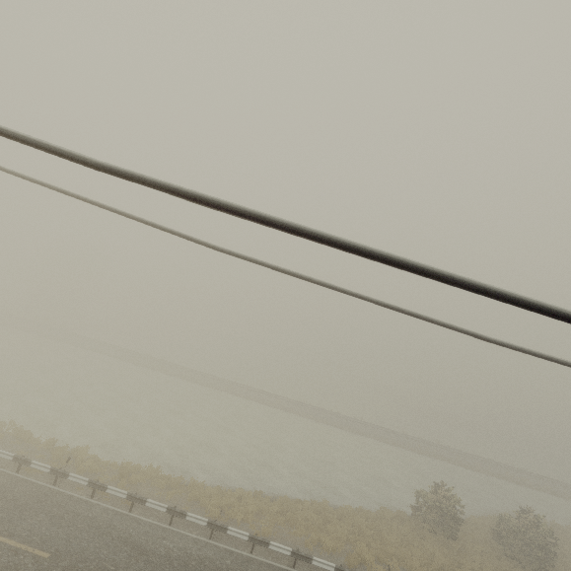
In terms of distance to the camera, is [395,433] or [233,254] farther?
[395,433]

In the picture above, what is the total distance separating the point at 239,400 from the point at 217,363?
26.8 meters

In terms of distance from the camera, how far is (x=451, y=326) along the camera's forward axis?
4247 millimetres

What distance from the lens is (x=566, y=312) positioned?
1759 millimetres

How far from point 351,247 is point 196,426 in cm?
3276

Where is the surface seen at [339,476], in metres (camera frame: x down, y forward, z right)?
(16.33, 27.44, 4.67)

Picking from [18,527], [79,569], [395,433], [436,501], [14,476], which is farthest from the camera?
[395,433]

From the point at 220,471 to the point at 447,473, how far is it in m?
27.5

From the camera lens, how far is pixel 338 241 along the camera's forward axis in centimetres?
195

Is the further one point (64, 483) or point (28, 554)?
point (64, 483)

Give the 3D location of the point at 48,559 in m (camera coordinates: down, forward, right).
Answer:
(9.71, 11.71, -8.38)

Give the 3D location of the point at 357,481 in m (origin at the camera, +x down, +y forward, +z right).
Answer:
(16.74, 27.40, 6.18)

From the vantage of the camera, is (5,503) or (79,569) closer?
(79,569)

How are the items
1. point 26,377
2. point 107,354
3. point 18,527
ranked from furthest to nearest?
point 107,354, point 26,377, point 18,527

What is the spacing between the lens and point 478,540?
21.9m
